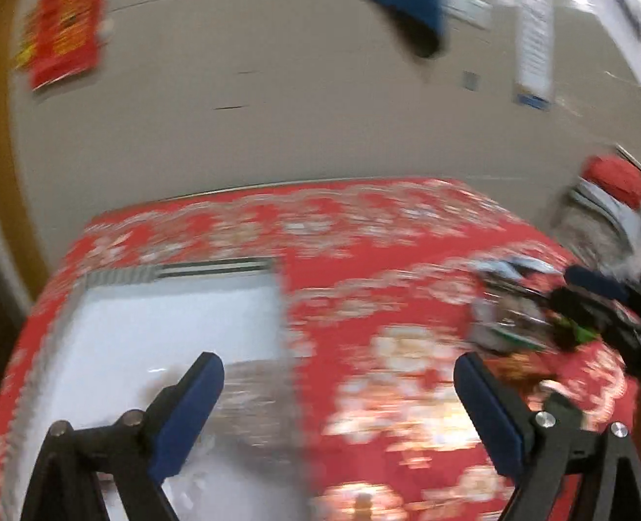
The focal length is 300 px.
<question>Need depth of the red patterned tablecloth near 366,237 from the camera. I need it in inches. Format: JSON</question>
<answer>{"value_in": 16.1}</answer>
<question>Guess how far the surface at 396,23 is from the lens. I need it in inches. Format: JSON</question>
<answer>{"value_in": 18.3}</answer>
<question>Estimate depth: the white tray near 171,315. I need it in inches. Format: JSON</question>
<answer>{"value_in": 10.3}</answer>
